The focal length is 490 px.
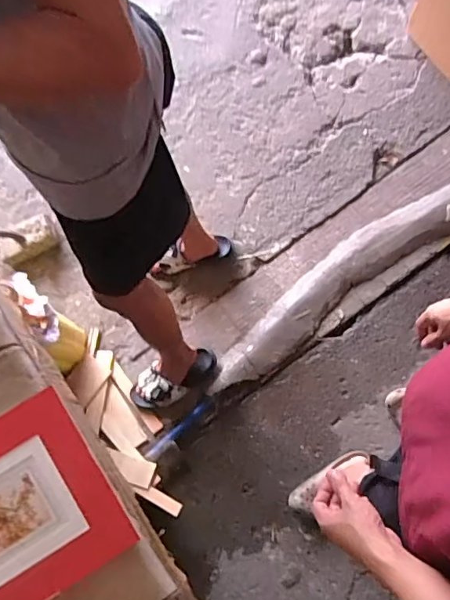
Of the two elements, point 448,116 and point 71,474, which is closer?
point 71,474

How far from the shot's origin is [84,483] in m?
0.682

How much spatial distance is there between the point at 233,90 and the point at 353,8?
20.96 inches

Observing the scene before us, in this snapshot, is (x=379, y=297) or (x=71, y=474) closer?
(x=71, y=474)

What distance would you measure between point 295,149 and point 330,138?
0.391 ft

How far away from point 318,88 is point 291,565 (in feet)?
5.008

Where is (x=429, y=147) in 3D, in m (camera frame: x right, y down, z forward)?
(0.683, -0.493, 1.614)

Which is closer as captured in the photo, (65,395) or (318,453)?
(65,395)

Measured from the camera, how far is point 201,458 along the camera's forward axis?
1400 mm

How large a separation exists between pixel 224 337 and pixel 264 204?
1.502ft

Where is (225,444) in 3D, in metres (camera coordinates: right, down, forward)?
(0.009, 0.427, 1.407)

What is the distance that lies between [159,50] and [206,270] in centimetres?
81.1

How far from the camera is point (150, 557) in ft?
2.130

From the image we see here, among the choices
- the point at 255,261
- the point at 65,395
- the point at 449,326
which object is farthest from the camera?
the point at 255,261

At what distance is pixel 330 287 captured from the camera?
149.3cm

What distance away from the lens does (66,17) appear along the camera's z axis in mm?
501

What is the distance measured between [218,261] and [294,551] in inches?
35.19

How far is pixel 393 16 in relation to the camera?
178.4 centimetres

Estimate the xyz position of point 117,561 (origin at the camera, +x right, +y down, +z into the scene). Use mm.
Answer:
(-138, 350, 645)

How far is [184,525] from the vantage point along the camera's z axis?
133.9 cm

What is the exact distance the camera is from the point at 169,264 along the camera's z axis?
61.55 inches

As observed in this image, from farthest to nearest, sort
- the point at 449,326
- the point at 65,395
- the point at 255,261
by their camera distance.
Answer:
the point at 255,261 > the point at 65,395 > the point at 449,326

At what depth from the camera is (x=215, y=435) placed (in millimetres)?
1417
